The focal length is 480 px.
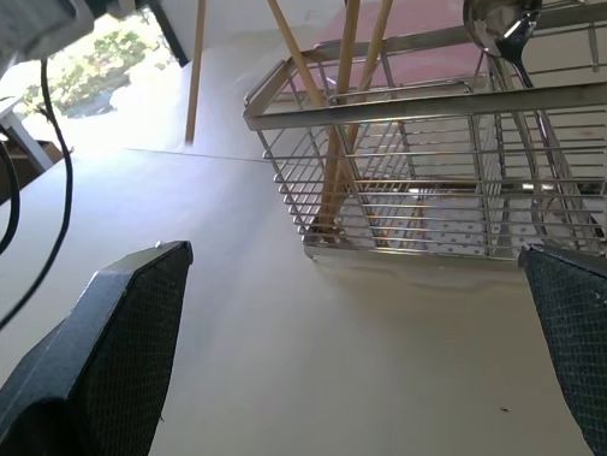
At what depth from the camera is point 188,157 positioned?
60.6 centimetres

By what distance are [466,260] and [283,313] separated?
0.442ft

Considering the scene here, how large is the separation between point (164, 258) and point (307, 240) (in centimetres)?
29.9

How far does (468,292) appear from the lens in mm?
311

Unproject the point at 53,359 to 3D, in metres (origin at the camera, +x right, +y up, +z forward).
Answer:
(-0.032, -0.017, 0.060)

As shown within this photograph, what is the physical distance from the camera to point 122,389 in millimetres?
66

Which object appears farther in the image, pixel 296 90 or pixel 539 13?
pixel 296 90

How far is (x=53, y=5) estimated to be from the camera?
30.6 centimetres

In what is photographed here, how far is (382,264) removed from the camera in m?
0.36

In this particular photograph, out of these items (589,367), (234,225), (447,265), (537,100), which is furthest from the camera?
(234,225)

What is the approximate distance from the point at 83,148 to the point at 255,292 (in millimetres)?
530

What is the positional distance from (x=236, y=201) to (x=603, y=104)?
34.3 cm

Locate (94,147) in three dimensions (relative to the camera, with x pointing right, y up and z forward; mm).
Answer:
(-335, 129, 744)

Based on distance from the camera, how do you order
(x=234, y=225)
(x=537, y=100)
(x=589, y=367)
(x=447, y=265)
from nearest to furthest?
(x=589, y=367) → (x=537, y=100) → (x=447, y=265) → (x=234, y=225)

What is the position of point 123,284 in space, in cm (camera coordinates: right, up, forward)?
(-2.7, -0.9, 7.1)

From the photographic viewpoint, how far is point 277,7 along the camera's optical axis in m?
0.34

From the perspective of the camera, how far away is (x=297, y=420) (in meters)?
0.28

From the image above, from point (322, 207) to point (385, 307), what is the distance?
0.292 ft

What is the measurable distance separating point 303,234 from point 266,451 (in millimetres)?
160

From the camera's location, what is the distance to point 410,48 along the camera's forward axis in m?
0.31

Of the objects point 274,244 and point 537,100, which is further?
point 274,244

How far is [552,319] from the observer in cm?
9.2
